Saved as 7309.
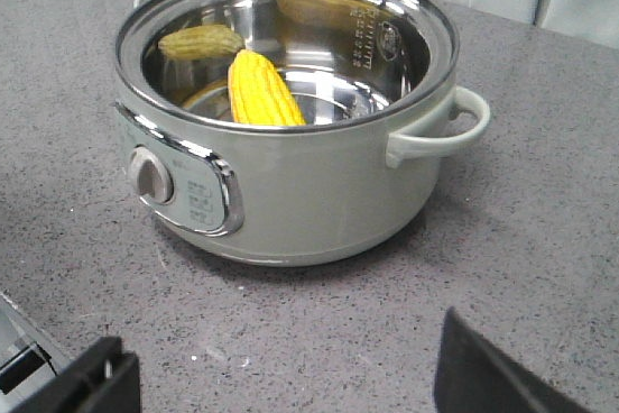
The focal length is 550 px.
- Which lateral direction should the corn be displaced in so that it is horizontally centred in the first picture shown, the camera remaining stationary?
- Right.
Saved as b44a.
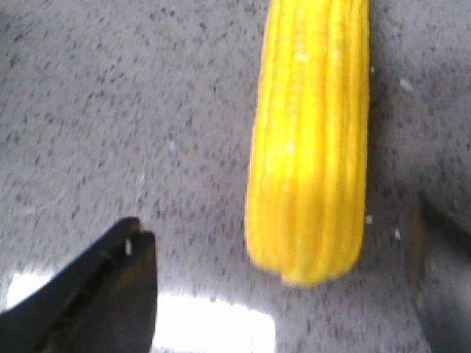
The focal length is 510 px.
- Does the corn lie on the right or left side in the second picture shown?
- Right.
